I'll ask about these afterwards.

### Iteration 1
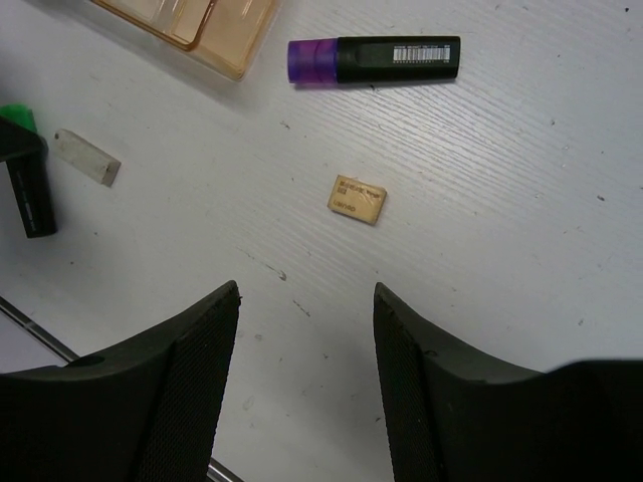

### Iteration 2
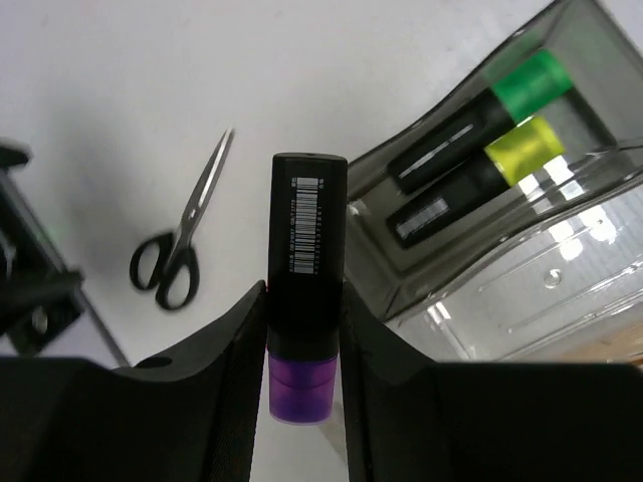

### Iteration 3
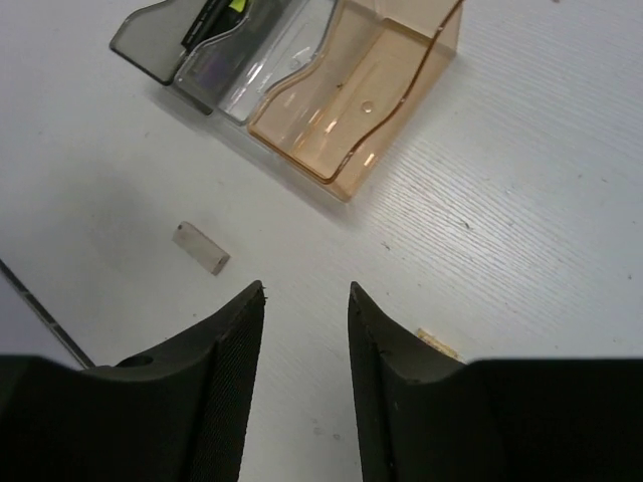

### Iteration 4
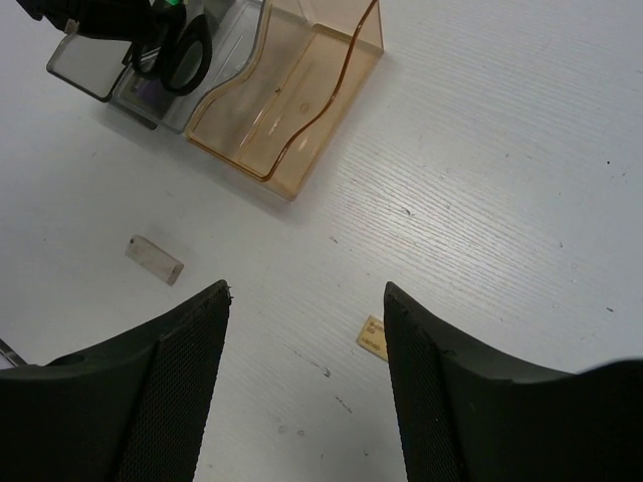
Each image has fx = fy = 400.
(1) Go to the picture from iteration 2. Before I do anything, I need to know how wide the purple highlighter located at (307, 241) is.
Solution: Around 2.5 centimetres across.
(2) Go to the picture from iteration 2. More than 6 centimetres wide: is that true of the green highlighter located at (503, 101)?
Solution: No
